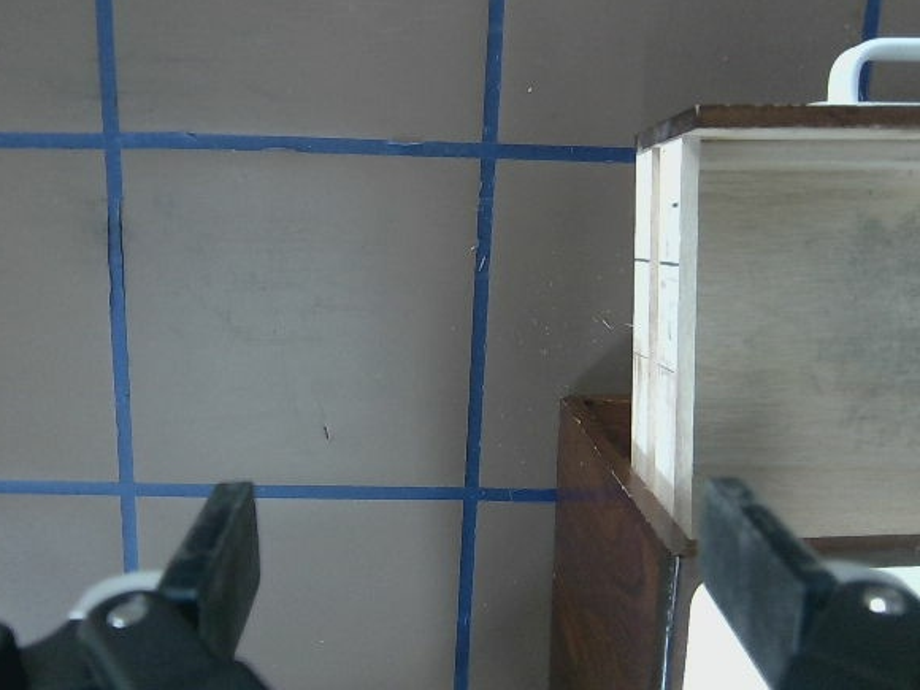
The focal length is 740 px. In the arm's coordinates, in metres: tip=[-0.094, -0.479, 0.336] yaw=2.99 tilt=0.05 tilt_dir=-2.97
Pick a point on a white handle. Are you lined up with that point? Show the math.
White handle: pixel (885, 48)
Going straight down, the gripper lands at: (428, 270)
Error right in the image ≈ 0.205 m
Error up in the image ≈ 0.117 m
Image right, in the arm's axes = (cos(yaw), sin(yaw)) = (cos(2.99), sin(2.99)) = (-0.989, 0.151)
Image up, in the arm's axes = (-sin(yaw), cos(yaw)) = (-0.151, -0.989)
Move = error right * image right + error up * image up = 0.205 * (-0.989, 0.151) + 0.117 * (-0.151, -0.989) = (-0.220, -0.085) m
Target = tip + move = (-0.094, -0.479) + (-0.220, -0.085) = (-0.314, -0.564) m
Length of the move = sqrt((-0.220)^2 + (-0.085)^2) = 0.236 m
Lined up (within 0.02 m)? 0.236 >= 0.02, so no
